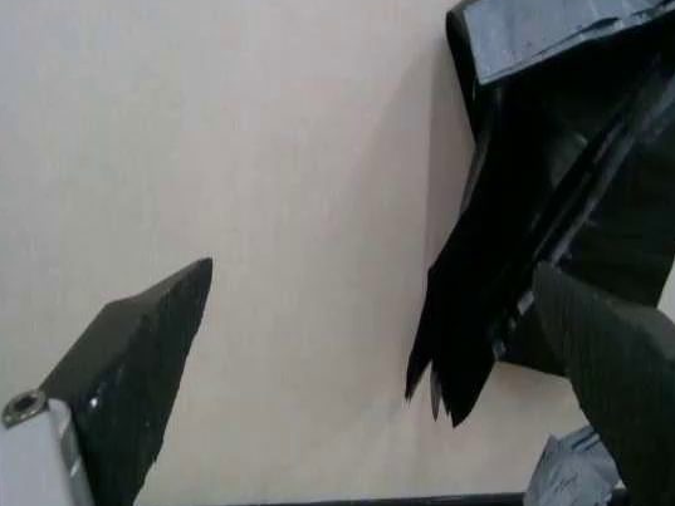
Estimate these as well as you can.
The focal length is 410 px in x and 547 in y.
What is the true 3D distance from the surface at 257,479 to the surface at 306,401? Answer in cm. about 10.1 cm
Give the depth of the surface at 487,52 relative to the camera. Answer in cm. about 30.8 cm
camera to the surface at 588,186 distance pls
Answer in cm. about 32.2 cm
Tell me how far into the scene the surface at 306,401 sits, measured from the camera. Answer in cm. about 46.6 cm
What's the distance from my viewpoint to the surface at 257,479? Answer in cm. about 48.7 cm
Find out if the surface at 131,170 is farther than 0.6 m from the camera no
